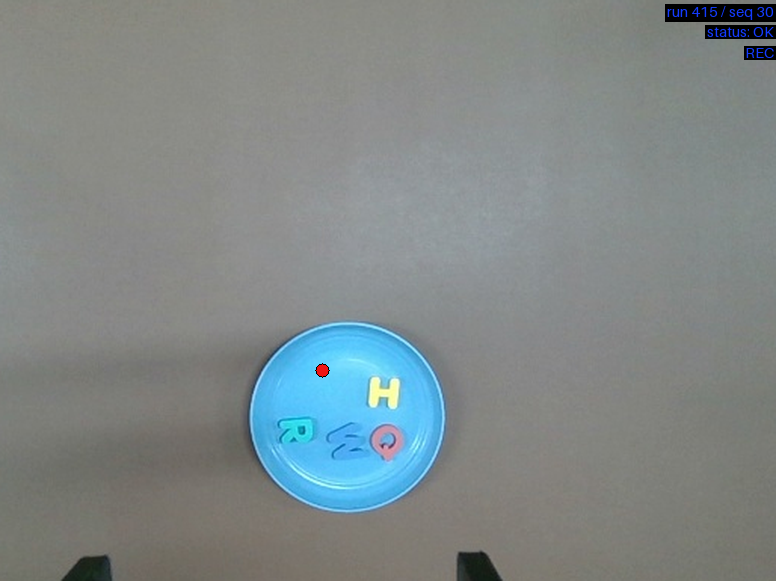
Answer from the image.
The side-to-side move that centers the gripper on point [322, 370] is 12 mm right.
